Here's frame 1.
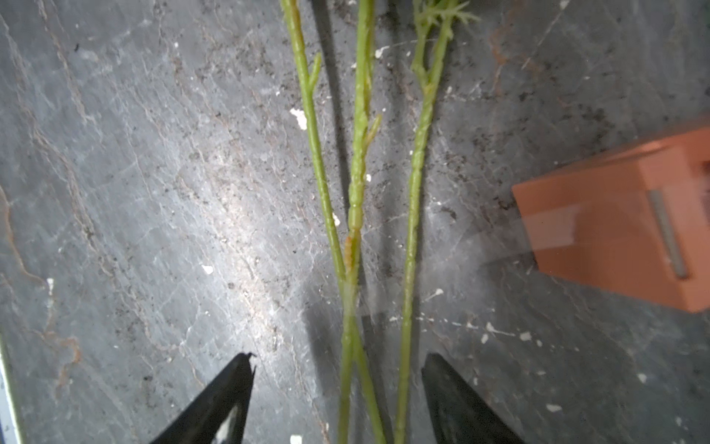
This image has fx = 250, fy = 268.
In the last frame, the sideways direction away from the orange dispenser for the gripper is left.
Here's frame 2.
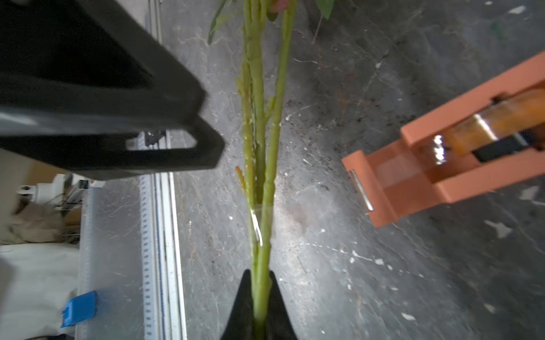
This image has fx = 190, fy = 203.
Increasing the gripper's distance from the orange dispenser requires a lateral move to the left.
